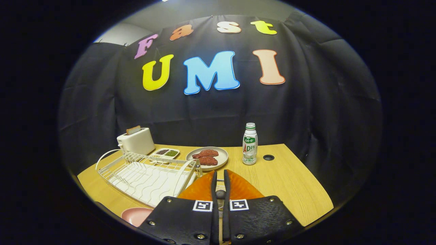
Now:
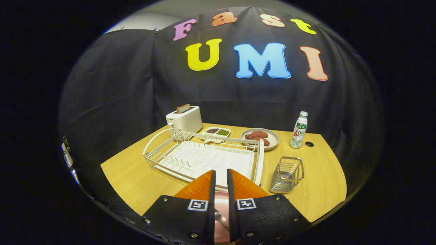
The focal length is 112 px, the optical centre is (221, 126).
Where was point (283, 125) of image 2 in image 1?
[237, 140]
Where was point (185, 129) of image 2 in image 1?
[133, 150]
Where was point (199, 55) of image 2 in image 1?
[152, 73]
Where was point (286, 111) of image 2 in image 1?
[239, 124]
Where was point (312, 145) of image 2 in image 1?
[273, 158]
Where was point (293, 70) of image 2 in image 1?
[245, 78]
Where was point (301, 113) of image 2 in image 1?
[247, 125]
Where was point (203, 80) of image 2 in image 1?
[154, 99]
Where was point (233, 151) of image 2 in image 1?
[177, 172]
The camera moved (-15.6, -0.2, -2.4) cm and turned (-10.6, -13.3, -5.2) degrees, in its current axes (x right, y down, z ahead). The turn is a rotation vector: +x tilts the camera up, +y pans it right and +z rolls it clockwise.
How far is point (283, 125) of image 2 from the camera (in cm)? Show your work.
In image 1: (237, 140)
Lens distortion: too large to triangulate
Estimated depth ≈ 66.1 cm
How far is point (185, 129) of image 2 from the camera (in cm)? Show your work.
In image 1: (133, 150)
Lens distortion: too large to triangulate
Estimated depth ≈ 57.4 cm
